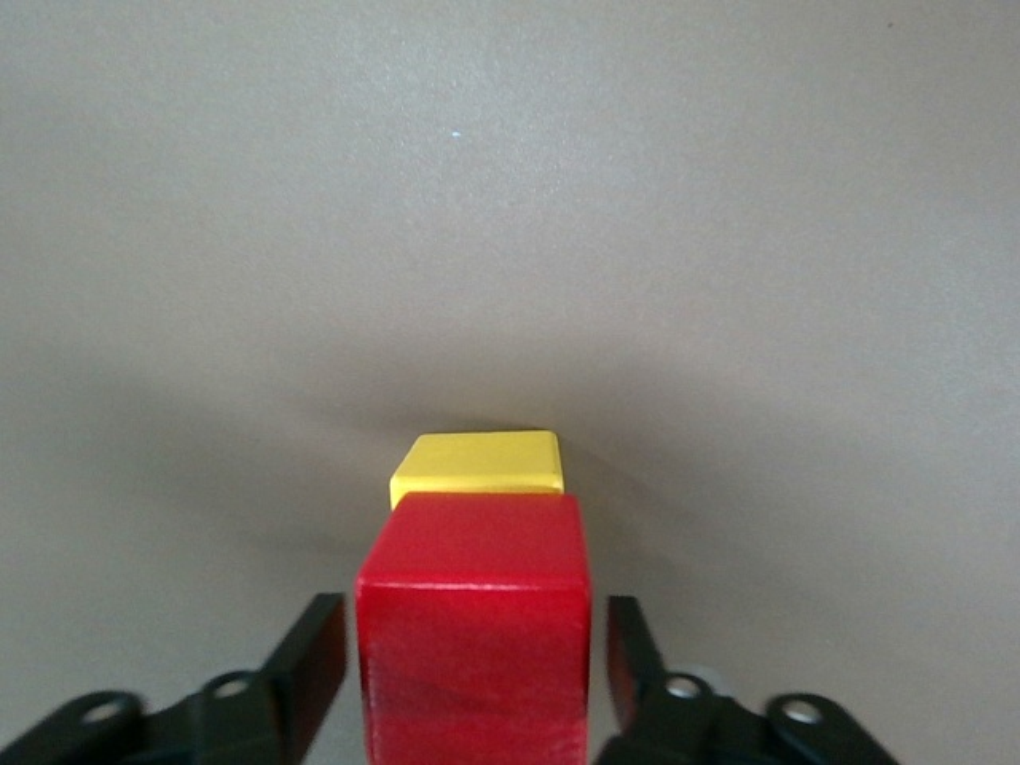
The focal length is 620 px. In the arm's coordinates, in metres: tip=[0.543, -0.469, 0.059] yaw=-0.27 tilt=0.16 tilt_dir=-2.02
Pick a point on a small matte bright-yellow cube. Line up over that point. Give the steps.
Small matte bright-yellow cube: pixel (515, 461)
Going straight down, the gripper lands at: (476, 622)
Offset right in the picture ≈ 0.011 m
Offset up in the picture ≈ 0.032 m
Picture right, in the arm's axes = (cos(yaw), sin(yaw)) = (cos(-0.27), sin(-0.27)) = (0.964, -0.267)
Picture up, in the arm's axes = (-sin(yaw), cos(yaw)) = (0.267, 0.964)
Move = offset right · picture right + offset up · picture up = 0.011 · (0.964, -0.267) + 0.032 · (0.267, 0.964) = (0.019, 0.028) m
Goal = tip + move = (0.543, -0.469) + (0.019, 0.028) = (0.562, -0.441) m
Length of the move = √(0.019² + 0.028²) = 0.034 m
Already lined up (within 0.02 m)? 0.034 ≥ 0.02, so no
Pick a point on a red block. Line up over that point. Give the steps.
Red block: pixel (472, 580)
Going straight down, the gripper lands at: (476, 622)
Offset right in the picture ≈ 0.003 m
Offset up in the picture ≈ 0.028 m
Picture right, in the arm's axes = (cos(yaw), sin(yaw)) = (cos(-0.27), sin(-0.27)) = (0.964, -0.267)
Picture up, in the arm's axes = (-sin(yaw), cos(yaw)) = (0.267, 0.964)
Move = offset right · picture right + offset up · picture up = 0.003 · (0.964, -0.267) + 0.028 · (0.267, 0.964) = (0.010, 0.026) m
Goal = tip + move = (0.543, -0.469) + (0.010, 0.026) = (0.553, -0.443) m
Length of the move = √(0.010² + 0.026²) = 0.028 m
Already lined up (within 0.02 m)? 0.028 ≥ 0.02, so no
